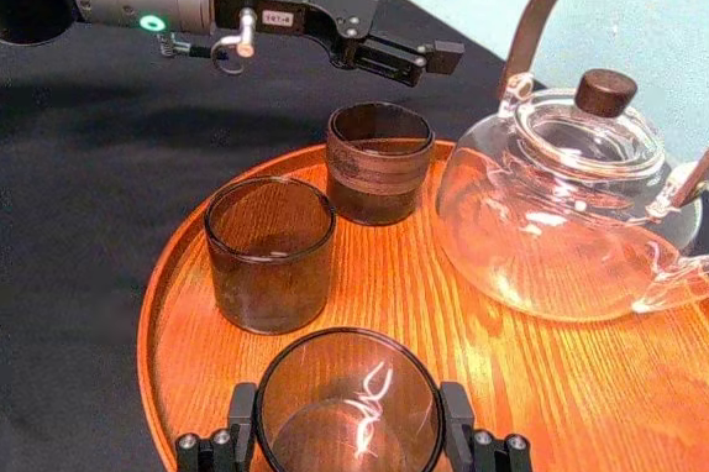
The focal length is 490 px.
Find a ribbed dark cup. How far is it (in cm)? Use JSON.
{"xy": [378, 163], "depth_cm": 29.8}
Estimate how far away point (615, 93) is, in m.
0.235
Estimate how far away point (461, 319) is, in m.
0.281
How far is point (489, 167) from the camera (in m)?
0.269
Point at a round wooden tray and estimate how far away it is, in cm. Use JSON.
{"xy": [576, 382], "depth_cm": 25.3}
